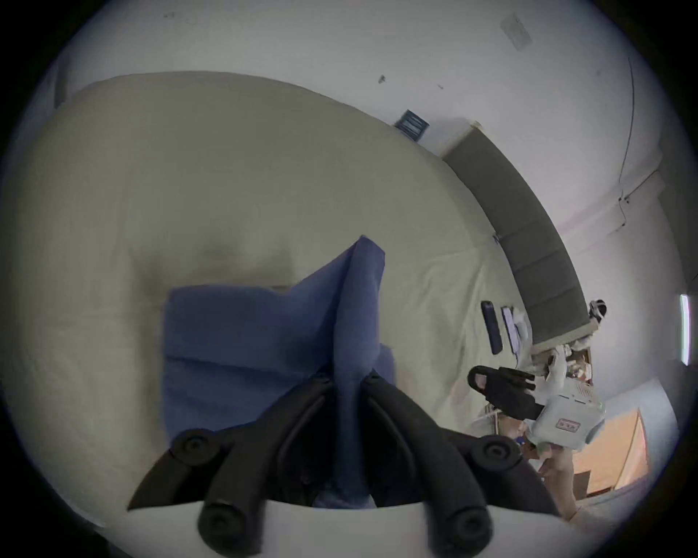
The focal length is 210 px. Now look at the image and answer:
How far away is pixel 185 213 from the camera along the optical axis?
182mm

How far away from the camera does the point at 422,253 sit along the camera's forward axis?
0.40 m

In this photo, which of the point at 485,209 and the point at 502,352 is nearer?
the point at 502,352

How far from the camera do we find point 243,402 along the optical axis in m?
0.14

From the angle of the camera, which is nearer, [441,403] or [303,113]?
[441,403]

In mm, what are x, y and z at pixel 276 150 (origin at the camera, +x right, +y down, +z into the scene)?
(-129, -227, 302)

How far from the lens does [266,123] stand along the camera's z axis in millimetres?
325

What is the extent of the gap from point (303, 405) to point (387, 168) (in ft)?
1.83

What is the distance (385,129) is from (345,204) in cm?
62.5

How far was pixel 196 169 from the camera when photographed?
0.678ft

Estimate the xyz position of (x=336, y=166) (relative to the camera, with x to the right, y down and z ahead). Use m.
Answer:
(-0.027, -0.226, 0.370)

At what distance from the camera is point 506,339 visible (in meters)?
0.50

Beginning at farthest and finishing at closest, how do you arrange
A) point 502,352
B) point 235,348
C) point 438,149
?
1. point 438,149
2. point 502,352
3. point 235,348

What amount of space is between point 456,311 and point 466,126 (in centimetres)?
118.7

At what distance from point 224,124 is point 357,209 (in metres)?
0.31

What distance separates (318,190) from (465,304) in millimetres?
389

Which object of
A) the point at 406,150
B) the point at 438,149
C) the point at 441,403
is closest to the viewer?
the point at 441,403

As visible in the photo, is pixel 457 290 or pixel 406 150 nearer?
pixel 457 290

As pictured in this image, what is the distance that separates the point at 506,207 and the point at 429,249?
67.7 centimetres

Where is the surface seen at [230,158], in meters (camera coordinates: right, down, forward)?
(-0.181, -0.184, 0.244)

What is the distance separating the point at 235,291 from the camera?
0.17 meters

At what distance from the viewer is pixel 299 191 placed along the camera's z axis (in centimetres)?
28.9

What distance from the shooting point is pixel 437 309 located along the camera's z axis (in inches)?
13.89
